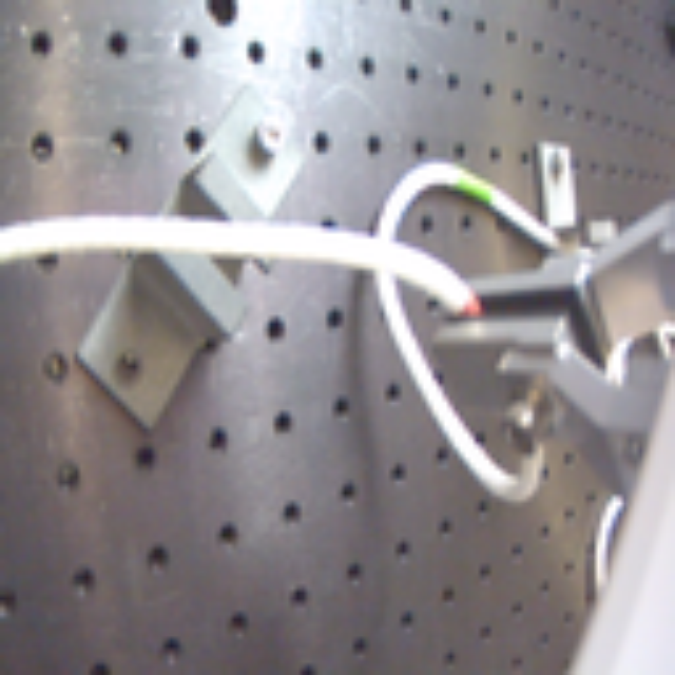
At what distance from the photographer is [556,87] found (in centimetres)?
28.7

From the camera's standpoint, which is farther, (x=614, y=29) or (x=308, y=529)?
(x=614, y=29)

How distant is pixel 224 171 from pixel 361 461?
0.100 m

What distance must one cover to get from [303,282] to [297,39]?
6.7 centimetres

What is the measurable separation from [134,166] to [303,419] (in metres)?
0.086

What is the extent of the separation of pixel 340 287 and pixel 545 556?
170 mm

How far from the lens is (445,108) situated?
0.234 metres

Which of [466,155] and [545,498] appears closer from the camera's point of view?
[466,155]

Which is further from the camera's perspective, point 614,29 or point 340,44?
point 614,29

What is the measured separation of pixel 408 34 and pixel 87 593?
202 millimetres

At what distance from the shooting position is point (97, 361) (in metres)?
0.149

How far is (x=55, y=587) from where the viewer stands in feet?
0.469

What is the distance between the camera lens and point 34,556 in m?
0.140

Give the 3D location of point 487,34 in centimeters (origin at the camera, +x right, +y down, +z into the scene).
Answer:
(7.2, -11.4, 25.2)

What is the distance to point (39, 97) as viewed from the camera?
0.460 ft

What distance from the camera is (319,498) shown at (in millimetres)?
196

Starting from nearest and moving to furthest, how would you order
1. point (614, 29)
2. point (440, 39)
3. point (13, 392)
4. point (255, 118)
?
point (13, 392)
point (255, 118)
point (440, 39)
point (614, 29)

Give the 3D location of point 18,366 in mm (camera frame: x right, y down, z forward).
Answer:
(-91, 5, 138)

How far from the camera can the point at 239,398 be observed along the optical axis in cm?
17.9

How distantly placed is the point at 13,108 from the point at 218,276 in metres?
0.073

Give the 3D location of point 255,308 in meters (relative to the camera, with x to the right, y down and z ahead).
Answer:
(-0.029, -0.008, 0.182)

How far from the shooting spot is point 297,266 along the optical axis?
19.1 cm

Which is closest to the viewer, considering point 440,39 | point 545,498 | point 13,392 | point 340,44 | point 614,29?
point 13,392
